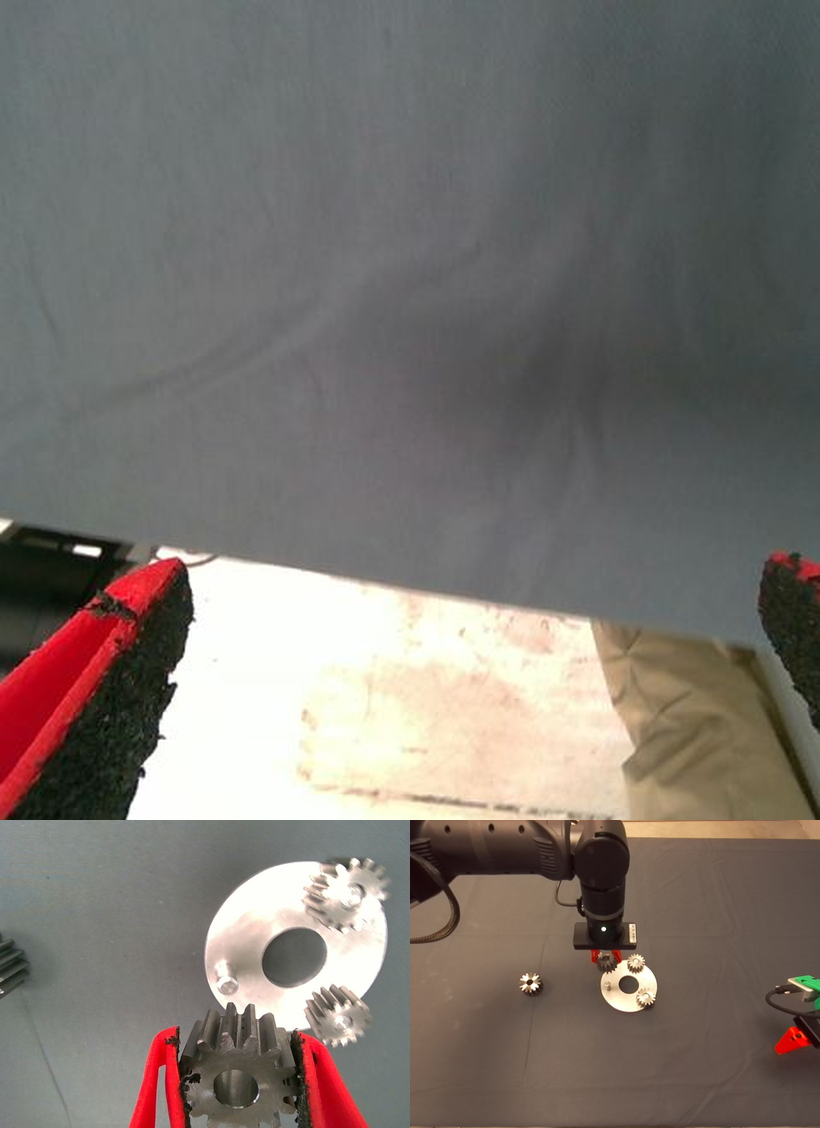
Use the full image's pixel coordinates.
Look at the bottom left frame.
* **lens-to-pixel (260, 892) distance:** 17.2 centimetres
* **measured depth of the plate near (243, 936):** 18.7 centimetres
* **pixel (274, 973) depth value:** 20.5 centimetres
* **pixel (83, 917) distance to camera:** 18.4 centimetres
* **pixel (226, 943) camera depth:** 19.0 centimetres
* **pixel (150, 1087) camera range:** 7.0 centimetres
* **pixel (114, 1044) distance to camera:** 23.9 centimetres
